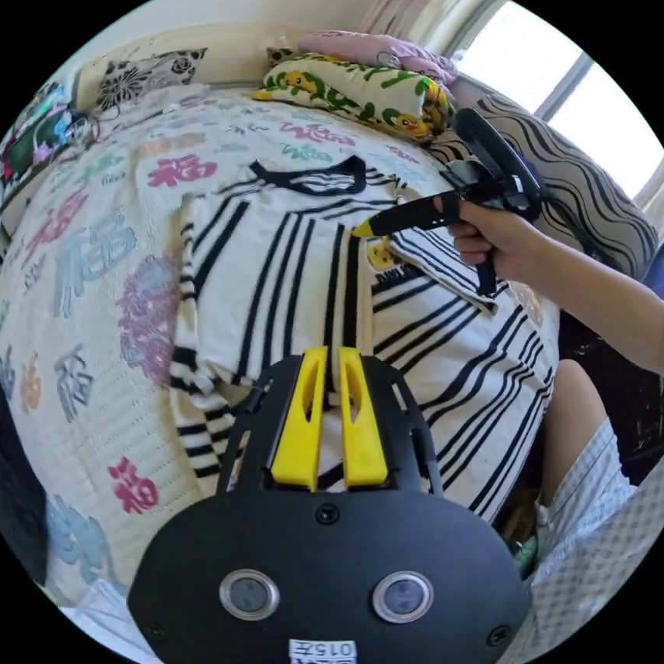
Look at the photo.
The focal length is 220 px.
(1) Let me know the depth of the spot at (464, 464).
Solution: Around 20.2 cm.
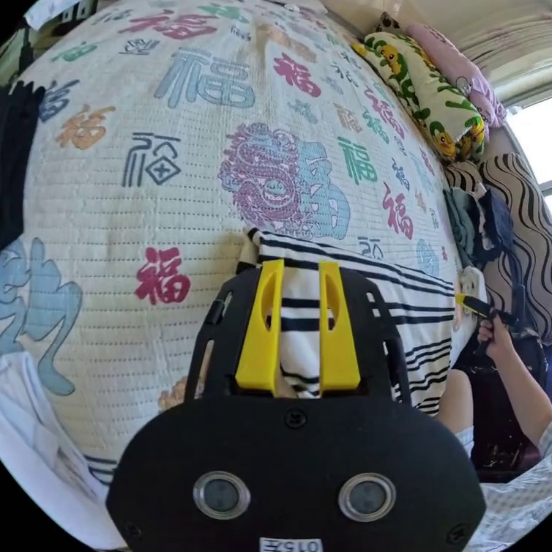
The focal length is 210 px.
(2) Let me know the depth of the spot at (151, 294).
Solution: Around 17.1 cm.
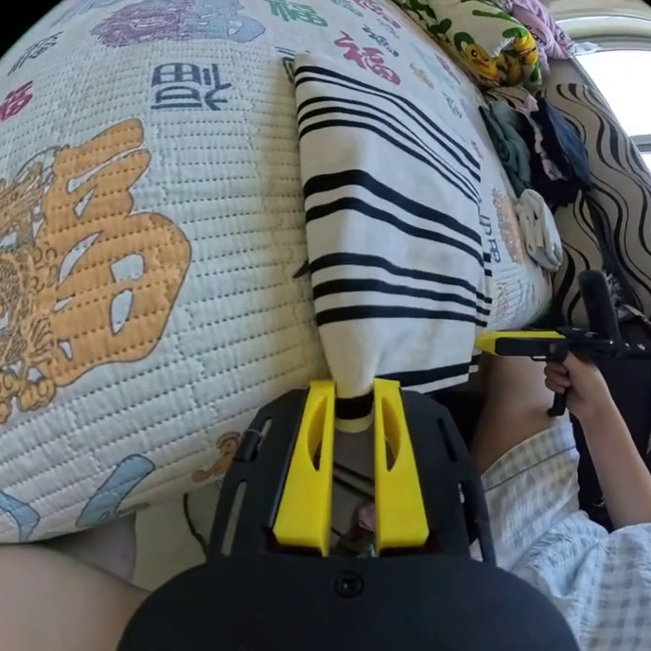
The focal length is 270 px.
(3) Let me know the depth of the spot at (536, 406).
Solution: Around 34.2 cm.
